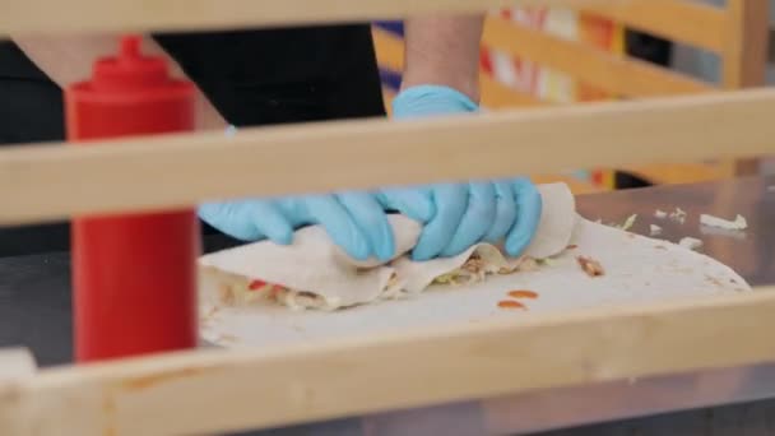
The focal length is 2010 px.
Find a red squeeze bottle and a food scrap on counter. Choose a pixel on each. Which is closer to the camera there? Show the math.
Red squeeze bottle: at (137, 244), depth ≈ 127.1 cm
Food scrap on counter: at (724, 222), depth ≈ 179.0 cm
Compare the depths: 127.1 < 179.0
Closer to the camera: red squeeze bottle
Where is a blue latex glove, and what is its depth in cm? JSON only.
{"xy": [306, 210], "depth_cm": 163.5}
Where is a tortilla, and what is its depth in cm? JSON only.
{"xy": [370, 281], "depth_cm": 160.3}
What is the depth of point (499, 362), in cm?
117.2
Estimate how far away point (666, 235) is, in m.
1.764
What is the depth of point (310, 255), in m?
1.602
